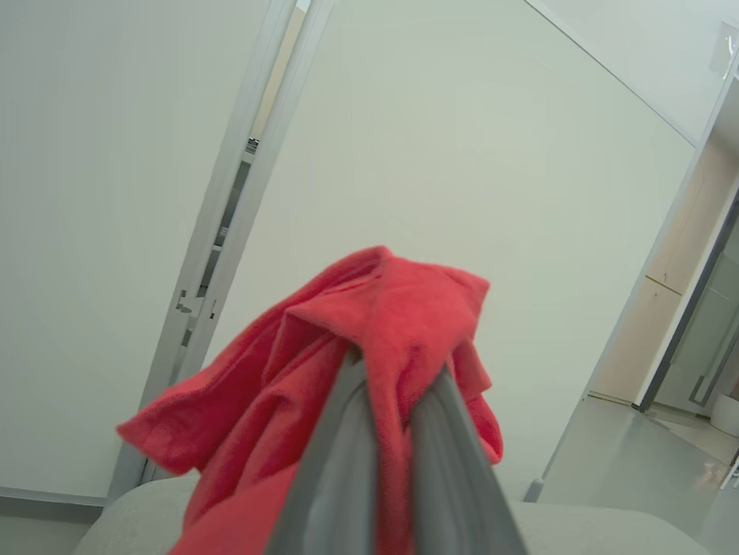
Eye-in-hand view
does the camera sit more than 700 cm from the spot at pixel 656,371
True or false?
False

How far back from the lens is the spot at pixel 730,357? Report lengths in cm.
336.8 cm

how far away is the spot at pixel 335,207 from the camera in this shot
Report lengths in cm.
70.3 cm

At what distance from the camera does the spot at pixel 359,157 appear? Report lengths in cm.
69.5 cm

